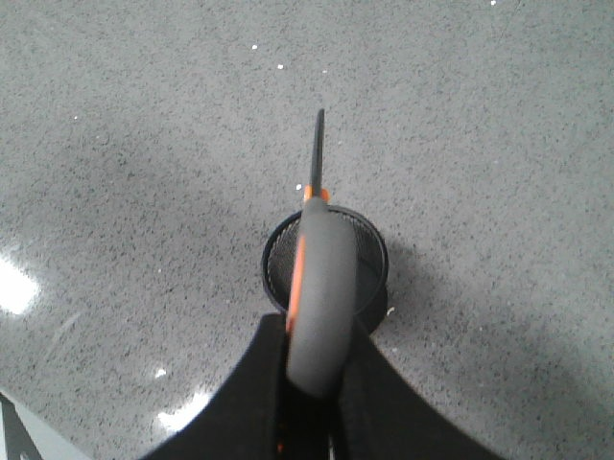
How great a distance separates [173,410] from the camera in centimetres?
39.4

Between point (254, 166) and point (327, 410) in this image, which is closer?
point (327, 410)

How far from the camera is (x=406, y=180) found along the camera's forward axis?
44.7 cm

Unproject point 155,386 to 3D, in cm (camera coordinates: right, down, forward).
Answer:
(-13.2, 14.3, 40.5)

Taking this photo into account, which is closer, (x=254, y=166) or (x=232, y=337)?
(x=232, y=337)

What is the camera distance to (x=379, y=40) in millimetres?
528

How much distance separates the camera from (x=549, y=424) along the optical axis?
1.129ft

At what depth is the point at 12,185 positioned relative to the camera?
1.726 feet

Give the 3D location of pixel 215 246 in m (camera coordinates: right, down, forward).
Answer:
(-0.091, 0.026, 0.451)

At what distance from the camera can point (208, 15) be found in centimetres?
59.0

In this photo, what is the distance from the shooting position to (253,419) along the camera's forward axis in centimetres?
7.1

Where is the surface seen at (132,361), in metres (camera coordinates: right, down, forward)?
(-0.157, 0.125, 0.417)

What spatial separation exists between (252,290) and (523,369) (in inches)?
9.05

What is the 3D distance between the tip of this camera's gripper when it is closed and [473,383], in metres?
0.292

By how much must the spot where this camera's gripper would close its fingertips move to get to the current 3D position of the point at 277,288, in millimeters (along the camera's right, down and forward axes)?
(-25, 19, 225)

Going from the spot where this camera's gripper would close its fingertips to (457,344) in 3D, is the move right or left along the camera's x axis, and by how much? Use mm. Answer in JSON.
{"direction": "right", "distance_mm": 117}

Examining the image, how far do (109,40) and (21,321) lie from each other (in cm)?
35.7

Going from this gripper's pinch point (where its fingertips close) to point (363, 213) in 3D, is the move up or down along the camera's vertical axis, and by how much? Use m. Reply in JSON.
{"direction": "up", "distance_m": 0.038}

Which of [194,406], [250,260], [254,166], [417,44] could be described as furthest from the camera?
[417,44]

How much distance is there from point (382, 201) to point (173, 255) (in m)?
0.207

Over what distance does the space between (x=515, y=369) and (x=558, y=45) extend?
331 mm

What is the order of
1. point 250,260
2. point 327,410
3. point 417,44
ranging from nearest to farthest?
point 327,410, point 250,260, point 417,44

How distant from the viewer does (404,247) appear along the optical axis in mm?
419

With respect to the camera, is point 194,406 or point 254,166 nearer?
point 194,406

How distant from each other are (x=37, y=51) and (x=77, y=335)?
0.398 metres

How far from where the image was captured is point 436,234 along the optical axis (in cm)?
41.9
